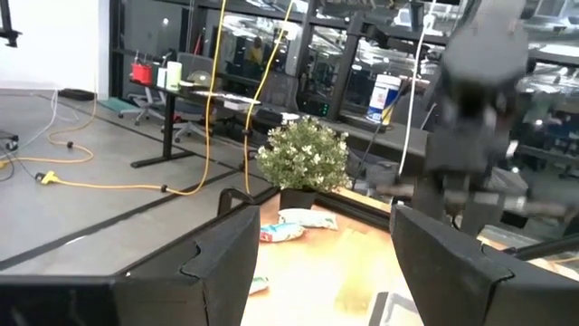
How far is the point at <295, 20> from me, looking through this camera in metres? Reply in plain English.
I'd estimate 3.51m.

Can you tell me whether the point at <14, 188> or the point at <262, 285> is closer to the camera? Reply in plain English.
The point at <262, 285> sits closer.

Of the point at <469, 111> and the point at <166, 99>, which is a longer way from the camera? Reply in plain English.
The point at <166, 99> is the more distant one.

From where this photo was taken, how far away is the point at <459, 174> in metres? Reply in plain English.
Estimated at 0.28m.

